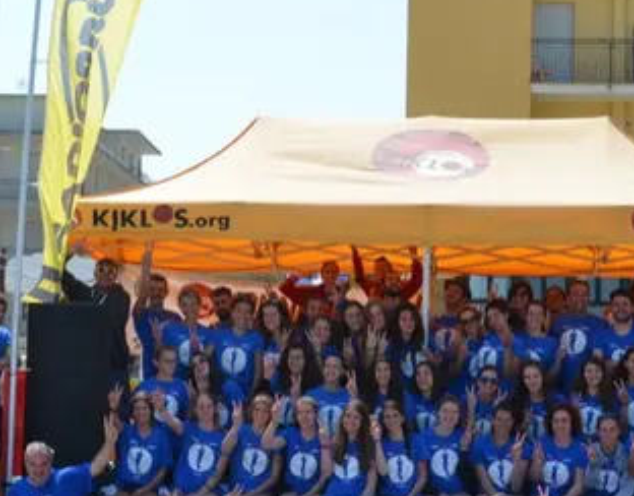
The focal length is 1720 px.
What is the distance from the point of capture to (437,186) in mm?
11581

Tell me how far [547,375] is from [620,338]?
0.58 m

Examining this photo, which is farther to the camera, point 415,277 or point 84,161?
point 415,277

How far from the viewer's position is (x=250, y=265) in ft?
48.4

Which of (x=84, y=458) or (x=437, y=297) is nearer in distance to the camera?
(x=84, y=458)

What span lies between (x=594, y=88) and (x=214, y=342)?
22.8 metres

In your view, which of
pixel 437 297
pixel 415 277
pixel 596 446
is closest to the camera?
pixel 596 446

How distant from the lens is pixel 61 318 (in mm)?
11159

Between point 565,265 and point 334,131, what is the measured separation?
2.85 metres

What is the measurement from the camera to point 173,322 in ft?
39.4

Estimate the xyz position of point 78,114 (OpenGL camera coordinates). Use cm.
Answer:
(-159, 88, -1149)

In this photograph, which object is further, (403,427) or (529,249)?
(529,249)

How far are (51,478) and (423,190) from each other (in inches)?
123

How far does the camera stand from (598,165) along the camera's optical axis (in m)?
12.1

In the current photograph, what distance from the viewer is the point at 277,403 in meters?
10.8

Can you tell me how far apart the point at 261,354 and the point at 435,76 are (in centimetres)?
2222

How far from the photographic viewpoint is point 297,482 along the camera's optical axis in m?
10.7

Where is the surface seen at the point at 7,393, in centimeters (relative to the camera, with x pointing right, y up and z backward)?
(-202, -95, -1120)

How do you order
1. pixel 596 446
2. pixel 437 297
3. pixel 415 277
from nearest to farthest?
pixel 596 446, pixel 415 277, pixel 437 297

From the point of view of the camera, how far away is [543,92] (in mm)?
33416

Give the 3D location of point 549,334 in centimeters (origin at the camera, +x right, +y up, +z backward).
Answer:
(160, -59, -1185)

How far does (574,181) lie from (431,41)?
21650mm

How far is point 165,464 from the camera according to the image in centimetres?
1080
